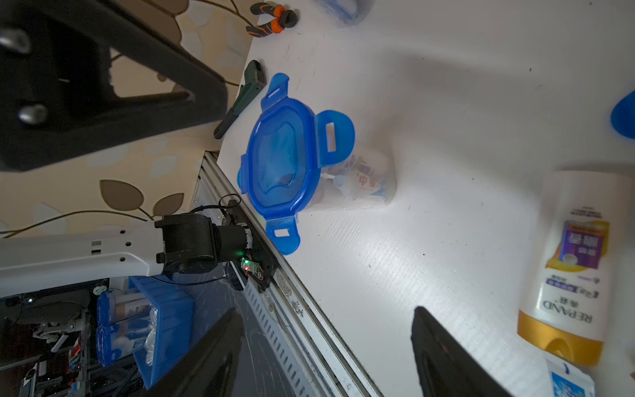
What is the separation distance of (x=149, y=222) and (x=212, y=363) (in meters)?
0.32

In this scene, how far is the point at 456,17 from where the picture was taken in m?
0.22

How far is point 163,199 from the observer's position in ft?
2.03

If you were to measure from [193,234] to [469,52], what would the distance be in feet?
1.34

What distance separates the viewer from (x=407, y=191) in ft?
0.79

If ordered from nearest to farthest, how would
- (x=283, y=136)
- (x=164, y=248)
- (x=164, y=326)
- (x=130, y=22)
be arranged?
(x=130, y=22)
(x=283, y=136)
(x=164, y=248)
(x=164, y=326)

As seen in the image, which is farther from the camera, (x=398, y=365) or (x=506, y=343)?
(x=398, y=365)

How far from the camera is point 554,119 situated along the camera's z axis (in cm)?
17.3

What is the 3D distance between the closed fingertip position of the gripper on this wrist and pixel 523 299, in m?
0.17

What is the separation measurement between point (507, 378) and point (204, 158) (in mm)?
685

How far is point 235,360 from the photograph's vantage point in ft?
0.30

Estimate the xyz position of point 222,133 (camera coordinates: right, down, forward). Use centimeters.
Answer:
(-25.0, -14.1, 55.4)

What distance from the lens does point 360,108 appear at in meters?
0.29

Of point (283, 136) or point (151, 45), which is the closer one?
point (151, 45)

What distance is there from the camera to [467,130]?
0.21 meters

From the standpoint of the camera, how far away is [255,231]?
0.42m

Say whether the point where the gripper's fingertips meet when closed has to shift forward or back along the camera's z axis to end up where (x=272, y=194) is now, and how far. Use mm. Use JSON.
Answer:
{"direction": "forward", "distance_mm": 71}

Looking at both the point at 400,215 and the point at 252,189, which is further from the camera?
the point at 400,215

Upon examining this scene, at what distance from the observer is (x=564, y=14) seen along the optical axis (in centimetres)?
17.3

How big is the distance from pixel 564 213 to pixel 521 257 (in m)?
0.05

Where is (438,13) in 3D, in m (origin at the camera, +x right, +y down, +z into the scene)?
(0.121, -0.178, 0.234)

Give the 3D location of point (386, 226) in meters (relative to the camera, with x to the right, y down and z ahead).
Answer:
(0.074, 0.034, 0.256)

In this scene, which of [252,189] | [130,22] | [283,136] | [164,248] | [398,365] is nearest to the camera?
[130,22]

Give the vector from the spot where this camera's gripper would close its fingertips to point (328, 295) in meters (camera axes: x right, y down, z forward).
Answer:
(0.007, 0.079, 0.209)

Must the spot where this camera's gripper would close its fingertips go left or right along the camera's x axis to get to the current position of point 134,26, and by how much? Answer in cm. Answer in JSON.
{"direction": "left", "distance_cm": 6.9}

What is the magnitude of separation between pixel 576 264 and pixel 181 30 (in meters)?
0.67

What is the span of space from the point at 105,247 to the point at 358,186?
32.0 centimetres
